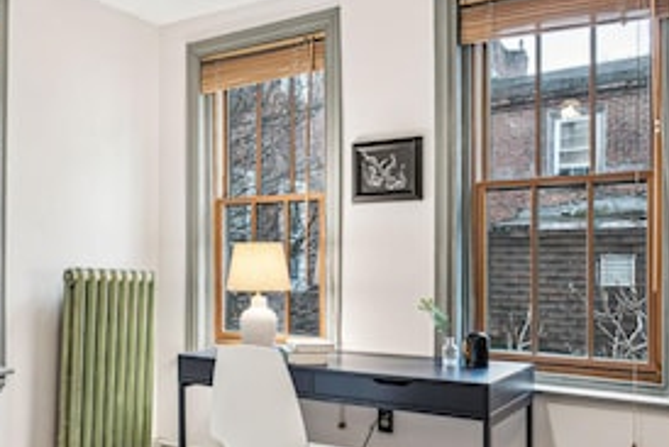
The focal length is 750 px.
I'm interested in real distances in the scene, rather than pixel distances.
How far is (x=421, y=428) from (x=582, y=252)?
1023 mm

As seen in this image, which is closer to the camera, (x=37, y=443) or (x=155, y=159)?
(x=37, y=443)

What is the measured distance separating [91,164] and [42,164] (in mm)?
334

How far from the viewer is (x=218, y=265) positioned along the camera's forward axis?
413 centimetres

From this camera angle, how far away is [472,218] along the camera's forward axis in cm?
351

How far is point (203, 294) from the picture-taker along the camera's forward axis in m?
4.10

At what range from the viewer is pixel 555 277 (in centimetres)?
336

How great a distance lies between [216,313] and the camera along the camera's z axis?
410 centimetres

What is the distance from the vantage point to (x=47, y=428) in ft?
11.4

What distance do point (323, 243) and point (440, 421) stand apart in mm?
1009

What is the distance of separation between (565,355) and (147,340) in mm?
2058

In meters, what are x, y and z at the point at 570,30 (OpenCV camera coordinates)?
(0.94, -0.79, 3.35)

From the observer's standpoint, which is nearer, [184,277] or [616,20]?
[616,20]

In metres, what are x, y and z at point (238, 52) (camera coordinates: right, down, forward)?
(-0.54, -0.93, 4.08)

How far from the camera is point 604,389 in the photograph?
320cm

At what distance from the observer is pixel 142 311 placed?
12.8 feet

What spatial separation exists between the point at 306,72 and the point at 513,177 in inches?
46.0

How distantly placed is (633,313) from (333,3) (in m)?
1.95

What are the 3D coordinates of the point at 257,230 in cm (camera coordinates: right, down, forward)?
(-43, 4, 404)

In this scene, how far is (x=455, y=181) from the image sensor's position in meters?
3.45
